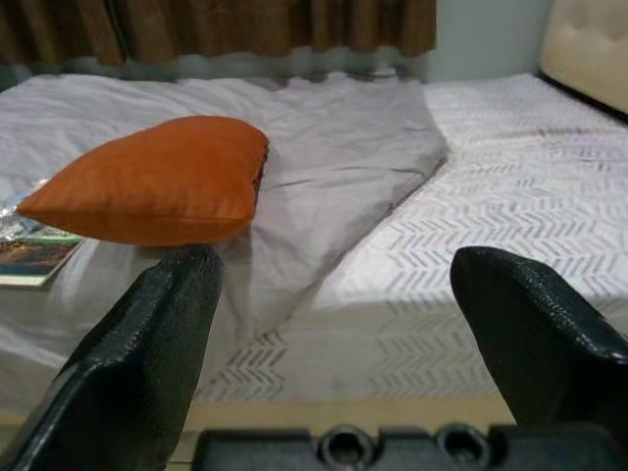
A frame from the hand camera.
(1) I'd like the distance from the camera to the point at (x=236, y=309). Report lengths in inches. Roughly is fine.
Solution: About 20 inches
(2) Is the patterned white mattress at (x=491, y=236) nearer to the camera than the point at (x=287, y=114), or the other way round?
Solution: The patterned white mattress at (x=491, y=236)
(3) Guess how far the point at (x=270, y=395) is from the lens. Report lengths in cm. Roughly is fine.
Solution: About 61 centimeters
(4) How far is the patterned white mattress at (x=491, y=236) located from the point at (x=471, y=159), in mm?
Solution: About 276 millimeters
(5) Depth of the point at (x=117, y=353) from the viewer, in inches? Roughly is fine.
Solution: About 2 inches
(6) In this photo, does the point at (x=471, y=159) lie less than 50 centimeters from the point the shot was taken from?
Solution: No
